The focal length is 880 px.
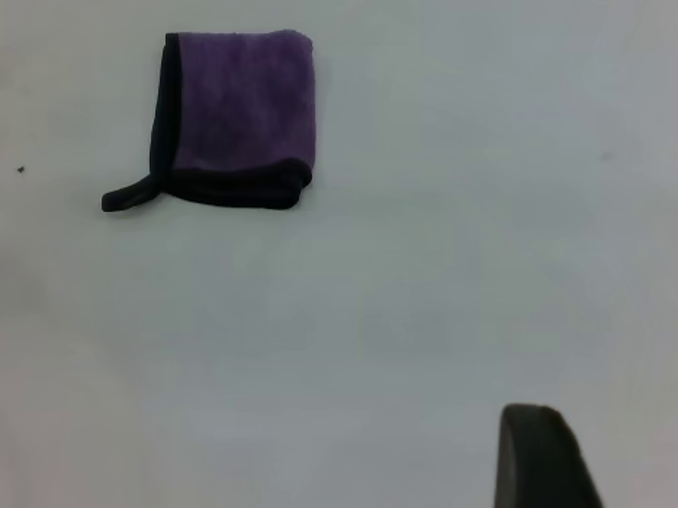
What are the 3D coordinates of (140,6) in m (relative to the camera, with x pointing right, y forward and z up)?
(-0.143, 0.630, 0.178)

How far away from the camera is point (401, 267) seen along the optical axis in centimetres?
53.0

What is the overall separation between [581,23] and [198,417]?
38.1cm

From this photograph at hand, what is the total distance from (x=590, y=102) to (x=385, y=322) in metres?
0.214

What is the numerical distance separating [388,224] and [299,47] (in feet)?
0.465

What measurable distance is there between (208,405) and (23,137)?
8.88 inches

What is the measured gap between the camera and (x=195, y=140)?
0.557 metres

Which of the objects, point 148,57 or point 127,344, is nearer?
point 127,344

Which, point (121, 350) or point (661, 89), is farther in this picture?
point (661, 89)

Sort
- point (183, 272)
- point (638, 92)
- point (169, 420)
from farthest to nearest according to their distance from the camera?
point (638, 92) > point (183, 272) > point (169, 420)

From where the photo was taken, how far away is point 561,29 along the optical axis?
623 millimetres

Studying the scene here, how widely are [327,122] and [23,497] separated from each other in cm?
29.0

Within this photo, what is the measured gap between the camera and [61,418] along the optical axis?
1.586 ft

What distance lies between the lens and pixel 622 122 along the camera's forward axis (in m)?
0.584

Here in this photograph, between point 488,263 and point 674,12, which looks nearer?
point 488,263

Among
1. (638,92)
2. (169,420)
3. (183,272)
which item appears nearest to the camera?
(169,420)

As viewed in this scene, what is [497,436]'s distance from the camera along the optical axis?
482 millimetres

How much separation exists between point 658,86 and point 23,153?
0.422m

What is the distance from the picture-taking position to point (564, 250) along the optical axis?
538mm

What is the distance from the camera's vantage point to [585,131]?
58.1 centimetres

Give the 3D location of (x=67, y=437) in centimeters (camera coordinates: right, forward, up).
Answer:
(-14.6, 47.9, -9.9)

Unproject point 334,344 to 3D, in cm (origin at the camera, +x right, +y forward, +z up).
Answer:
(-0.3, 50.6, -5.2)

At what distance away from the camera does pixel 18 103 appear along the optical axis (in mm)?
586
